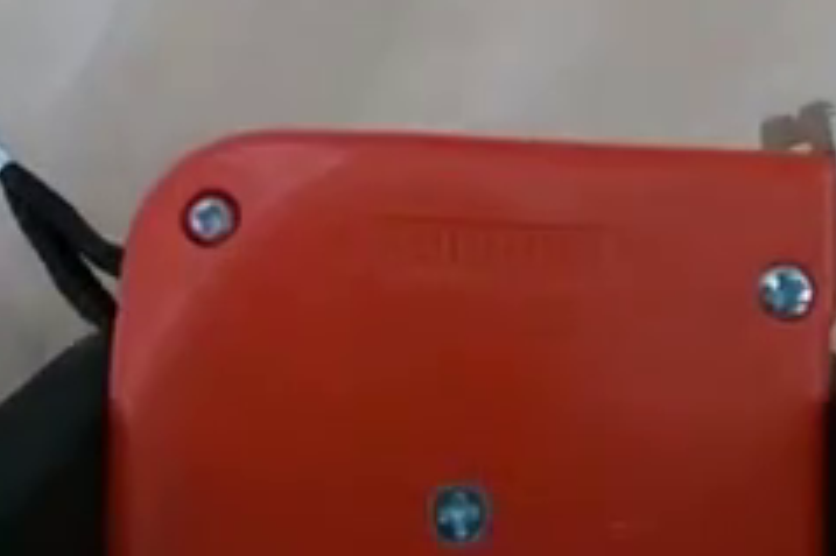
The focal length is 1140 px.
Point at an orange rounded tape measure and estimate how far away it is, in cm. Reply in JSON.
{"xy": [473, 386], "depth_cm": 8.6}
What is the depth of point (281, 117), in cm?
12.7
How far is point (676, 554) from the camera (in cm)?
8.5
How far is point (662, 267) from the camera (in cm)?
8.8
